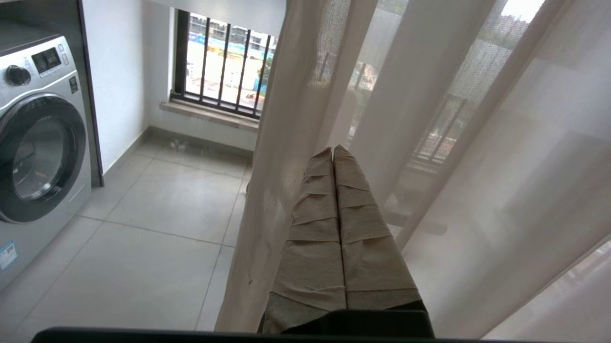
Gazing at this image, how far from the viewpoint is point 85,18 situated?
1240mm

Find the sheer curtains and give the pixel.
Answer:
(296, 95)

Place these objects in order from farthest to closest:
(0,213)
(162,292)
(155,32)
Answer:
(155,32)
(162,292)
(0,213)

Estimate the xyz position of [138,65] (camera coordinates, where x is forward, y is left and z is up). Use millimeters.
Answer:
(1763, 984, 638)

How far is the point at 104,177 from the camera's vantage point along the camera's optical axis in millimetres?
1684

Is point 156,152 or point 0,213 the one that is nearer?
point 0,213

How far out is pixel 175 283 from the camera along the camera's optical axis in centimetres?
136.6

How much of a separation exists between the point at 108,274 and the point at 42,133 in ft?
2.04

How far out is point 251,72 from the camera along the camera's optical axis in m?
2.04

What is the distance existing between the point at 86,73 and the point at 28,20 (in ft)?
0.84

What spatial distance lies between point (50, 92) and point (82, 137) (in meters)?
0.26

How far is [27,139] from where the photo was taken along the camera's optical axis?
1045 mm

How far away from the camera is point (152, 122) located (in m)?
2.10

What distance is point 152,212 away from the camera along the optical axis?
5.345 ft

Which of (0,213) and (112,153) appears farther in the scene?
(112,153)

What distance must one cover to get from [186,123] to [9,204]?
3.917 ft

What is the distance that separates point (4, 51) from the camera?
0.93 metres

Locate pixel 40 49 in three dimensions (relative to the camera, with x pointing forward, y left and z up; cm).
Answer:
(104.5, 92.1, 43.2)
